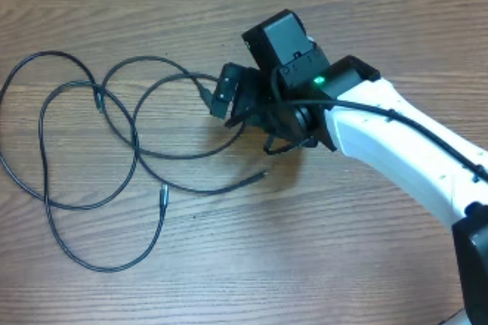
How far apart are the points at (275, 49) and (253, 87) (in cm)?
12.6
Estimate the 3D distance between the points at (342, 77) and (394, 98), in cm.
5.8
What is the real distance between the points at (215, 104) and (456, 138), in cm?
33.9
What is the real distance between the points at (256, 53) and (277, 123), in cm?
9.4
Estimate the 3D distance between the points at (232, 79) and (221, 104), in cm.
3.3
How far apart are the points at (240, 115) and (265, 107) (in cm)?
3.8
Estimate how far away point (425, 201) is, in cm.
52.8
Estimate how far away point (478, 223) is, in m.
0.445
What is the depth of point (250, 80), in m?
0.796
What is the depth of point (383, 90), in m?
0.590
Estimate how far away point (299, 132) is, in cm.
64.1
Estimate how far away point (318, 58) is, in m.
0.683
